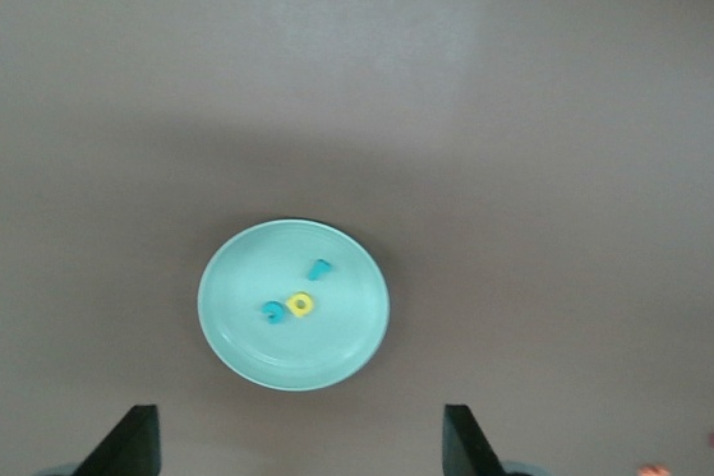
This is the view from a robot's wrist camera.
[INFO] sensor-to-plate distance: 0.53 m
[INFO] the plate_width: 0.20 m
